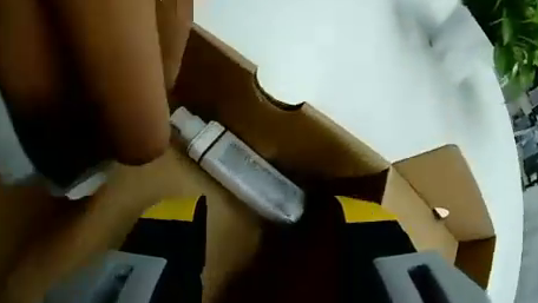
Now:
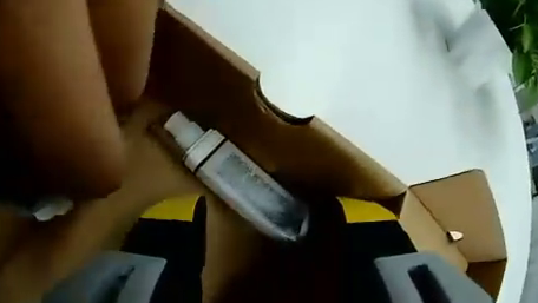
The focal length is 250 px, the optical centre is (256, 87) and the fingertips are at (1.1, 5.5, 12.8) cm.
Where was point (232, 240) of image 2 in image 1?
[233, 226]
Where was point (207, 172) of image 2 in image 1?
[210, 160]
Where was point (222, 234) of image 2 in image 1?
[224, 217]
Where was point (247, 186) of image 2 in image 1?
[246, 172]
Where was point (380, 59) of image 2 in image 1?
[364, 57]
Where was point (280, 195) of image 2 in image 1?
[277, 178]
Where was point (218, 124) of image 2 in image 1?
[219, 116]
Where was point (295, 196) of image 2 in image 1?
[291, 180]
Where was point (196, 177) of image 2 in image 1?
[200, 166]
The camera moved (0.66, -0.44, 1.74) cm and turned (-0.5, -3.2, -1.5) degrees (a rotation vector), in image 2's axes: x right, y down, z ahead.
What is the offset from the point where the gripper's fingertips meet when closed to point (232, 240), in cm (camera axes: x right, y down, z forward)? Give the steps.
Match in image 1: (233, 226)
Lens distortion: too large to triangulate
Estimated depth ≈ 13.6 cm
Right of the camera ≈ -1.5 cm
Down from the camera ≈ 9.8 cm
Offset = (right, down, depth) - fingertips = (-1.5, 9.8, 13.6) - (1.1, 5.5, 12.8) = (-2.6, 4.3, 0.8) cm
Between the fingers? no
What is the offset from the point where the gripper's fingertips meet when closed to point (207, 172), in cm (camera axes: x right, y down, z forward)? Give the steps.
Match in image 1: (210, 160)
Lens distortion: small
With the camera's turn undone = (210, 160) rotated by (0.5, 3.2, 1.5) degrees = (223, 156)
Disparity in x = 223 - 207 = 16 px
Pixels from centre = 223 - 256 = -33 px
Depth = (focal length * move right - pixels from centre * move ahead) / disparity = (250 * 0.66 - (-33) * 1.74) / 16 = (165 - (-57.42)) / 16 = 222.42 / 16 = 13.9 cm
Right of the camera ≈ -2.9 cm
Down from the camera ≈ 5.0 cm
Offset = (right, down, depth) - fingertips = (-2.9, 5.0, 13.9) - (1.1, 5.5, 12.8) = (-4.0, -0.5, 1.1) cm
Between the fingers? maybe
